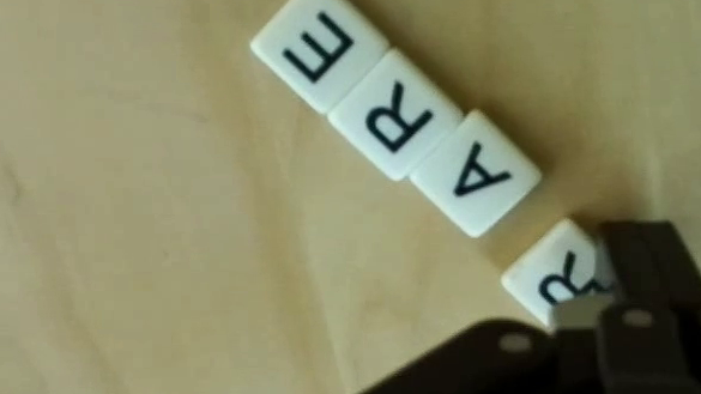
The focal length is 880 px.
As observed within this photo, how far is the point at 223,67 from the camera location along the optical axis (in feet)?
0.545

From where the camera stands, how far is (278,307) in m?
0.182

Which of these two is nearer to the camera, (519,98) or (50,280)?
(519,98)

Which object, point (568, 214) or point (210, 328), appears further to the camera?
point (210, 328)

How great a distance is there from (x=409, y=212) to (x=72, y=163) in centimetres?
6.5

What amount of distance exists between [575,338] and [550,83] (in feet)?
0.166

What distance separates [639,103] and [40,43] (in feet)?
0.362

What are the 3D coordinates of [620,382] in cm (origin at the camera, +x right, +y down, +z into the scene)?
(3.2, 2.2, 10.1)

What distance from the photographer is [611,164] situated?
16.1 cm

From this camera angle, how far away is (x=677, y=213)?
162 mm

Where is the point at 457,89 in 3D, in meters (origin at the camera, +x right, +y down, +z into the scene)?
(0.020, -0.020, 0.160)

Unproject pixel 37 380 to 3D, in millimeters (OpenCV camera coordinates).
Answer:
(-64, 38, 197)

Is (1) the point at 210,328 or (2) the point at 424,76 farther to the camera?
(1) the point at 210,328

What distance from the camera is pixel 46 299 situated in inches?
7.46

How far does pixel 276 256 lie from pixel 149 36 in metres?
0.048

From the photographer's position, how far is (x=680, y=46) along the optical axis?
0.495ft

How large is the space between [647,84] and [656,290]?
41 millimetres

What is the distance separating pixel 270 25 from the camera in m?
0.158

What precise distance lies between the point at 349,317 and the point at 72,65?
7.1 cm

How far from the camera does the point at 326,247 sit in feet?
0.577

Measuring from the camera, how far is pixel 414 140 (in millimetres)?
161
